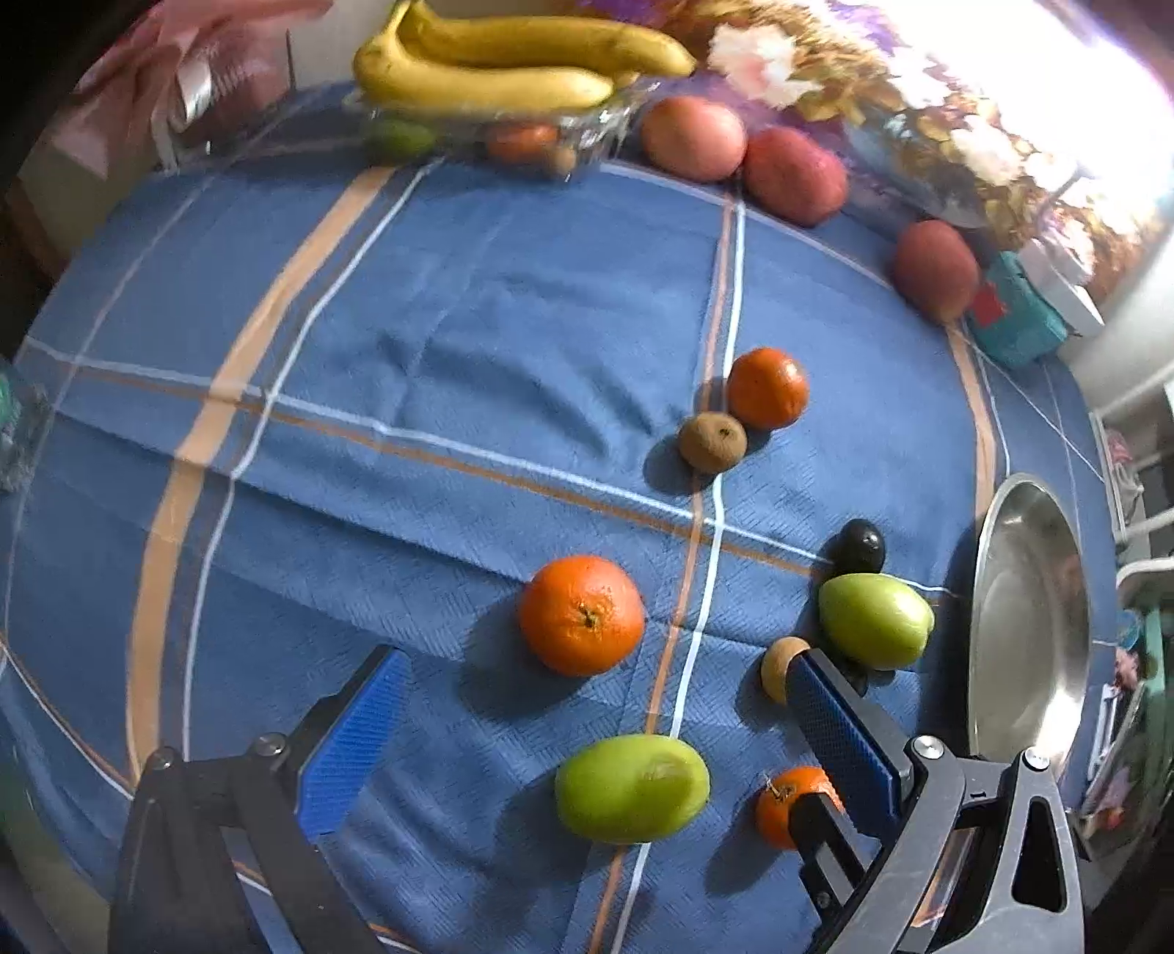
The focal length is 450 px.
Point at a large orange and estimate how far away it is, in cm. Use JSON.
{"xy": [582, 615], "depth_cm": 13.1}
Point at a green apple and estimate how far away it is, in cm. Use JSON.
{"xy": [632, 787], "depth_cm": 11.8}
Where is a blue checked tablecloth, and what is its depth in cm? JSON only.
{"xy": [441, 316], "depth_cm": 18.0}
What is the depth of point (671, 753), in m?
0.127
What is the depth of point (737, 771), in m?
0.152
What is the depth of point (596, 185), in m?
0.221
